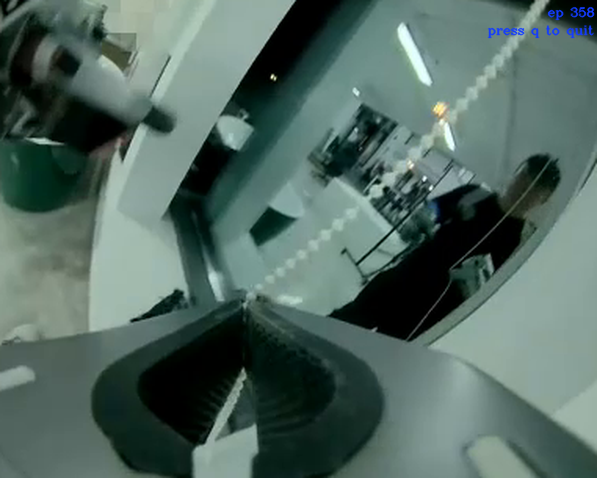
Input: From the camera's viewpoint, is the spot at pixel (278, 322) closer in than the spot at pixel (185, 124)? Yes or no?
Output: Yes
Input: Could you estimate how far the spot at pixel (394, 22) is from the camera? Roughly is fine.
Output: 65 centimeters
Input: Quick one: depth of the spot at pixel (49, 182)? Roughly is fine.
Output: 76 centimeters
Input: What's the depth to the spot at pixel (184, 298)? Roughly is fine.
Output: 67 centimeters
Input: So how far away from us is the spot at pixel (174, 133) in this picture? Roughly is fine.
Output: 60 centimeters
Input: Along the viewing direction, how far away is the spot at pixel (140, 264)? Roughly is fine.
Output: 67 centimeters
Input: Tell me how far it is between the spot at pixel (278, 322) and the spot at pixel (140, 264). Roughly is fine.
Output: 76 centimeters
